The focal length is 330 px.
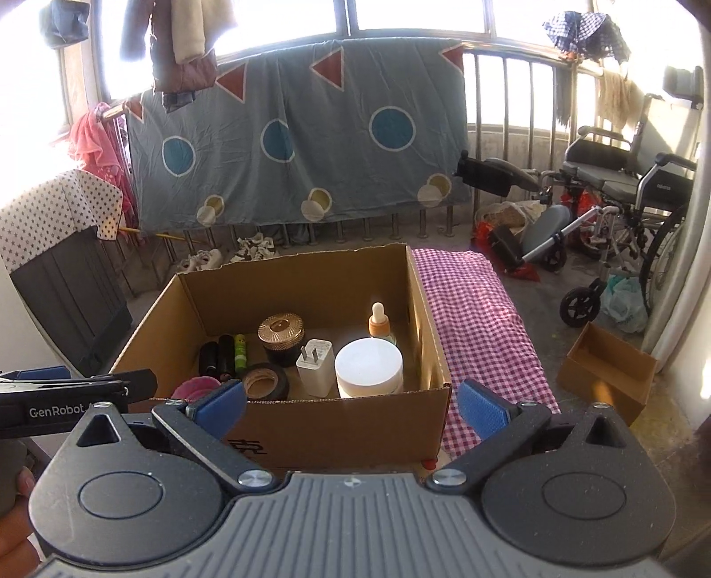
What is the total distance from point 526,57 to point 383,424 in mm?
1657

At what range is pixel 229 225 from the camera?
1.607 m

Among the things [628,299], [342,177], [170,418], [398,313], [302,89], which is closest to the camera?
[170,418]

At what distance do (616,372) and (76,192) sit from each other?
1895 millimetres

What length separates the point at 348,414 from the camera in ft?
0.706

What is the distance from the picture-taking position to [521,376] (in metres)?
0.324

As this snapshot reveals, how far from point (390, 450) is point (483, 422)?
16.9 cm

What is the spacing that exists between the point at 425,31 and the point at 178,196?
146.0 cm

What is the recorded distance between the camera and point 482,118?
1.283m

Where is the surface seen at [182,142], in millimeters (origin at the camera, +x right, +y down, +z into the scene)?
(-814, -768, 1305)

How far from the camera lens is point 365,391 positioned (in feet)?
0.722

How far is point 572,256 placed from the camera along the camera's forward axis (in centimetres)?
133.3

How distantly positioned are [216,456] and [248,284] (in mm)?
350

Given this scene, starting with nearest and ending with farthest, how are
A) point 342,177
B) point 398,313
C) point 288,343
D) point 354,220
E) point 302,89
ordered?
point 288,343 < point 398,313 < point 302,89 < point 342,177 < point 354,220

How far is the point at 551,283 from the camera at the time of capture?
118.7 cm

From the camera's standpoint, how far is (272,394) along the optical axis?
0.329 m

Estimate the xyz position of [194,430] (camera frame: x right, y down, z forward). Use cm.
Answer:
(-3.8, 3.1, 7.0)

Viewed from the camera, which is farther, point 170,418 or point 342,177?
point 342,177

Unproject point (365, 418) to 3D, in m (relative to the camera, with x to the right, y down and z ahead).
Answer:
(0.009, 0.079, 0.218)

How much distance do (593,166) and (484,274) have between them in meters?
1.030

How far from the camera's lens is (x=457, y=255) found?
1.764ft

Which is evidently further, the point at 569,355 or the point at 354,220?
the point at 354,220
